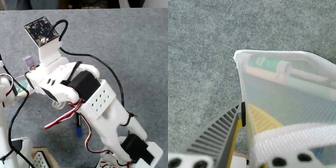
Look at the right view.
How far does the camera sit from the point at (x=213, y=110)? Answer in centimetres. Roughly 25.4 cm.
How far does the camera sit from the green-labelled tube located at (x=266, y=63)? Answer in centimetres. Roughly 24.2 cm.
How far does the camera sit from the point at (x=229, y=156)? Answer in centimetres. Roughly 9.2 cm.
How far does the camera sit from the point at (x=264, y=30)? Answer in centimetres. Roughly 25.2 cm.
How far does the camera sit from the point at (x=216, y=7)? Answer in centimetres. Roughly 24.2 cm.
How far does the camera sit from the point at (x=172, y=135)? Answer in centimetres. Roughly 25.3 cm.
